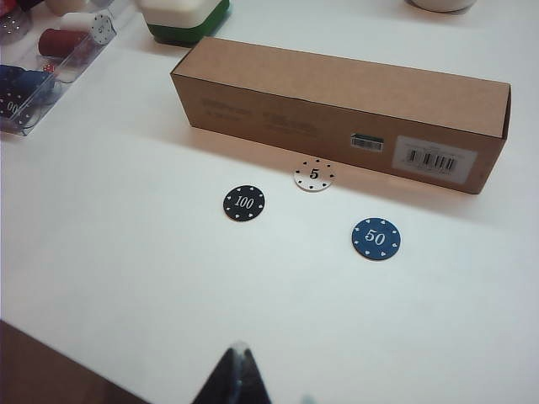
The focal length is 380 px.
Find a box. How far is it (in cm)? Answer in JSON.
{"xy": [422, 125], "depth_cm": 29.4}
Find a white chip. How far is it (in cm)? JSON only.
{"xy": [313, 177], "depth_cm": 35.6}
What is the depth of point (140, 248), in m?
0.336
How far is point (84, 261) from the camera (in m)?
0.336
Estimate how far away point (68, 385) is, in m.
0.291
